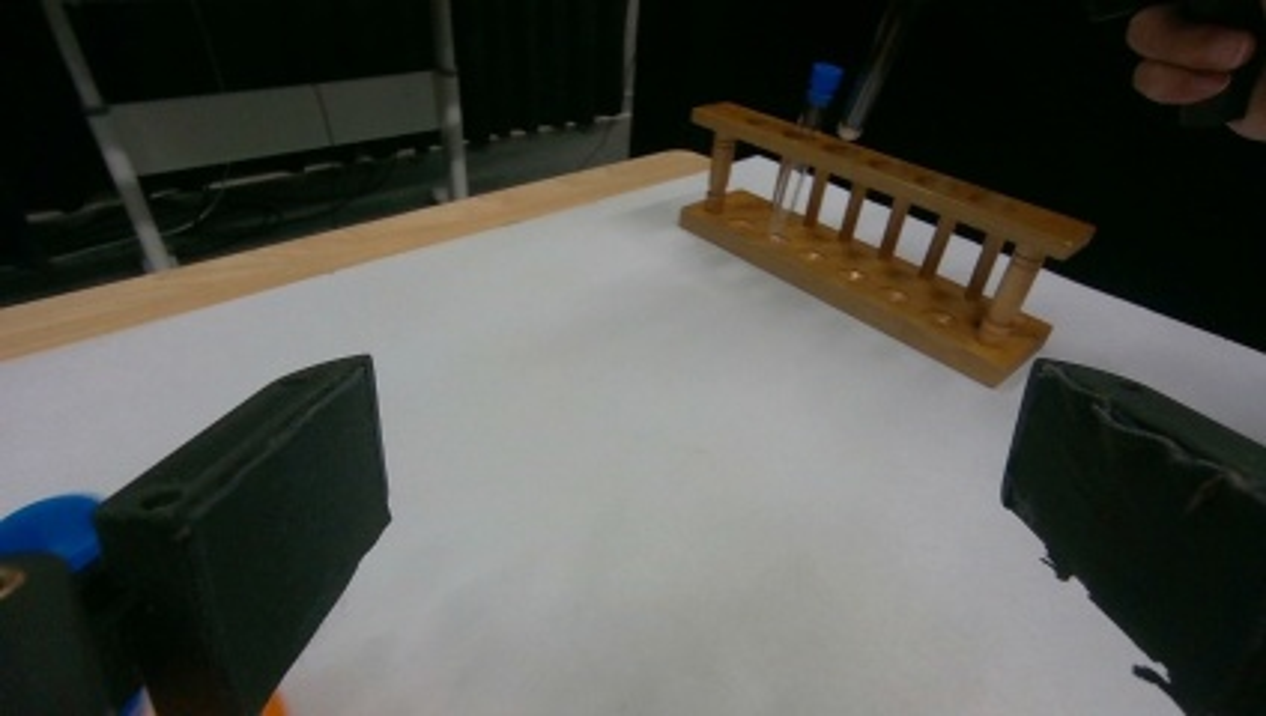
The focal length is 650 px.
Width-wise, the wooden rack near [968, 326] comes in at 3.5 inches.
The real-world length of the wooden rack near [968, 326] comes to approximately 8.4 inches.
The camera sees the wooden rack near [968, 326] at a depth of 14.4 inches.
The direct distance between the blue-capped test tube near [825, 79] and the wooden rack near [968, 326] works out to 6.5 inches.
